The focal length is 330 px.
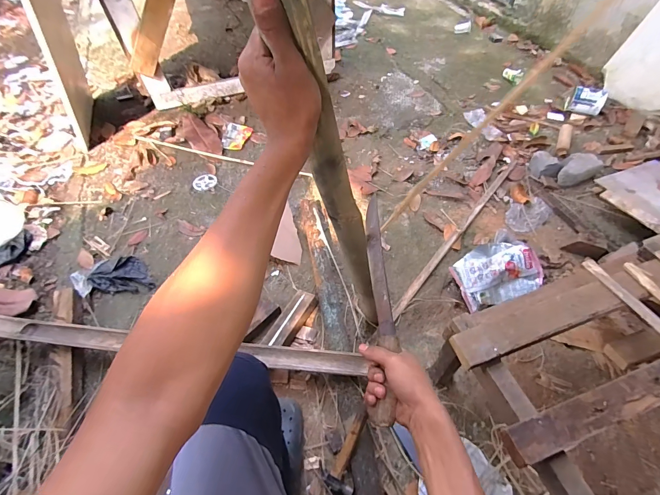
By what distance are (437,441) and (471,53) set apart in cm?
210.9

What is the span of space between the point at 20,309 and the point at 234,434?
3.633 feet

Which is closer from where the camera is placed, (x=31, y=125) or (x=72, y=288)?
(x=72, y=288)

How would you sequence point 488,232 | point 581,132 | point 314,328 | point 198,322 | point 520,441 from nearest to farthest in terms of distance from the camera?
point 198,322 < point 520,441 < point 314,328 < point 488,232 < point 581,132

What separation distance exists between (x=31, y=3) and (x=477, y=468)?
6.421ft

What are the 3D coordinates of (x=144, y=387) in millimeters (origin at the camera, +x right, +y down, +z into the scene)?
(-128, 96, 230)

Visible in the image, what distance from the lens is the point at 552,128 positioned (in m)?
1.462

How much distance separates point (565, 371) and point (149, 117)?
79.82 inches

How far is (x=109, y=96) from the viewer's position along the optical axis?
1.896 m

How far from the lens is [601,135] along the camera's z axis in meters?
1.431

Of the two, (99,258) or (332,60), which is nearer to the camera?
(99,258)

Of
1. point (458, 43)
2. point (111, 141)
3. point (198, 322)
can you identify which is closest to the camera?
point (198, 322)

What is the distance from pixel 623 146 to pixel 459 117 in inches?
26.10

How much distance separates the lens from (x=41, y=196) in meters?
1.367

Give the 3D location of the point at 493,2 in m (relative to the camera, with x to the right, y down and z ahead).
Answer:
(1.062, -1.588, 2.162)

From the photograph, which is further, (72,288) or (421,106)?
(421,106)

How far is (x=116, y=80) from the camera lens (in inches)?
76.96

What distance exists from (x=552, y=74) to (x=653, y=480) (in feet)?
5.686

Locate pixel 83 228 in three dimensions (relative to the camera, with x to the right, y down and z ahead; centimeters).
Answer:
(-95.5, -7.2, 129.0)

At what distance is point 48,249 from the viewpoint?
1231mm

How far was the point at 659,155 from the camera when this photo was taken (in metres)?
1.270

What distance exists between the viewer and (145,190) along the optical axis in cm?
139.7

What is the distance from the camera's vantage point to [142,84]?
5.275 feet
